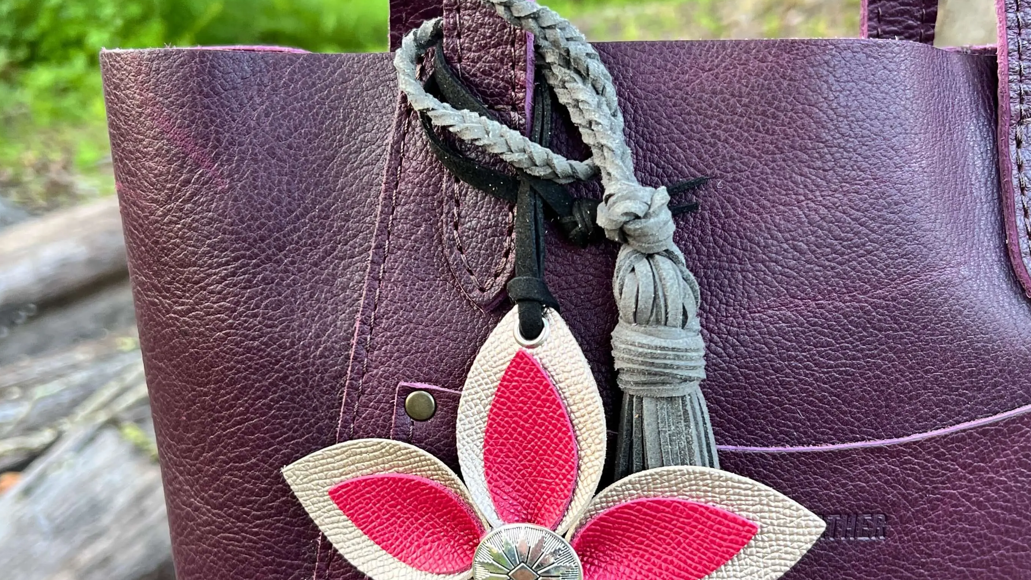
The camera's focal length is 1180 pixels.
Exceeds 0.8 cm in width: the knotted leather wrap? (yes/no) yes
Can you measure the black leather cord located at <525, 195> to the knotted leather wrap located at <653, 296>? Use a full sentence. The vector from the black leather cord located at <525, 195> to the knotted leather wrap located at <653, 296> has a length of 3.7 cm.
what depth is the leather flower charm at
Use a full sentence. The leather flower charm is at a depth of 26.6 cm.
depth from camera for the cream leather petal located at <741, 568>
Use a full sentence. The distance from the camera to the cream leather petal located at <741, 568> comes out to 26.7 cm.
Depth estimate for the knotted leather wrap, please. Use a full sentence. The range from the camera to the knotted leather wrap is 26.0 cm.
